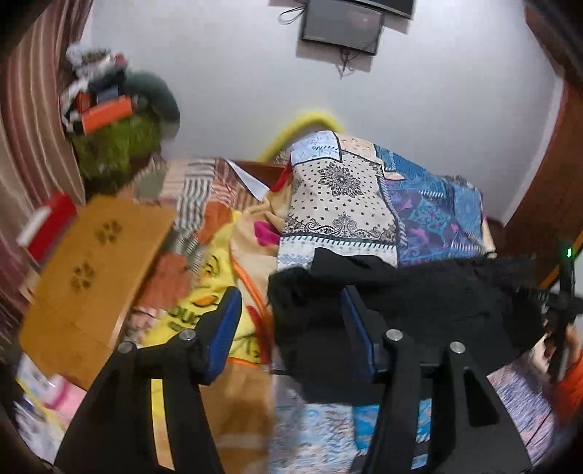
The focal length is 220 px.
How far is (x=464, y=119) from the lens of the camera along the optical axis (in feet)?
3.337

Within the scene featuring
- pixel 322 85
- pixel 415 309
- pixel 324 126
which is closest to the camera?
pixel 415 309

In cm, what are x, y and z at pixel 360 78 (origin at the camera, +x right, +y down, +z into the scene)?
(37.6, -86.3, 97.2)

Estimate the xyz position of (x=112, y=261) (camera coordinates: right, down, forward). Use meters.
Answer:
(-0.379, 0.056, 0.356)

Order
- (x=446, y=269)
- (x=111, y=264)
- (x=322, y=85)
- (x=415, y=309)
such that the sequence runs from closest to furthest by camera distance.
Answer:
(x=415, y=309) → (x=446, y=269) → (x=111, y=264) → (x=322, y=85)

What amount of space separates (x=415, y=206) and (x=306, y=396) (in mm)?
433

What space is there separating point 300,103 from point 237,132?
1.356 feet

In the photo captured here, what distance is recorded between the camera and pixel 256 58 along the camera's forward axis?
908mm

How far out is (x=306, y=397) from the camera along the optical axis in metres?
0.227

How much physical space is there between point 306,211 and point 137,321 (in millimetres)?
404

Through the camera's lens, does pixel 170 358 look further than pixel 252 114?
No

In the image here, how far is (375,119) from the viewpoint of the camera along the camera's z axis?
1142mm

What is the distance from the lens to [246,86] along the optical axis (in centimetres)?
102.6

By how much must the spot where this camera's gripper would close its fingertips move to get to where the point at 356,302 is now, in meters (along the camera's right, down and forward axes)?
(0.032, -0.002, -0.027)

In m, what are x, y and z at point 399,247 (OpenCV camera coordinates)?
(0.203, 0.023, 0.390)

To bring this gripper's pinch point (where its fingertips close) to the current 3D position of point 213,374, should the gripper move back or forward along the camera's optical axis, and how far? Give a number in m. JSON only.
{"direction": "back", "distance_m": 0.065}

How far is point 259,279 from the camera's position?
313 millimetres

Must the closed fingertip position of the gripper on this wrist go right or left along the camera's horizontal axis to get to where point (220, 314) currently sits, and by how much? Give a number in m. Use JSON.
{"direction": "left", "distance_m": 0.032}

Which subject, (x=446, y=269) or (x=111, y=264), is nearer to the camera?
(x=446, y=269)

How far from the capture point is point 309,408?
21.8 cm

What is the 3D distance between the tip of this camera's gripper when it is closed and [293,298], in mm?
150

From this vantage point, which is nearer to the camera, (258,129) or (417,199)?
(417,199)

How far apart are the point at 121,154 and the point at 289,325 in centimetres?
115.0

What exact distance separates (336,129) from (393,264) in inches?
41.91

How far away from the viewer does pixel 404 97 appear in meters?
1.011

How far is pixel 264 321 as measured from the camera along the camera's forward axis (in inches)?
10.86
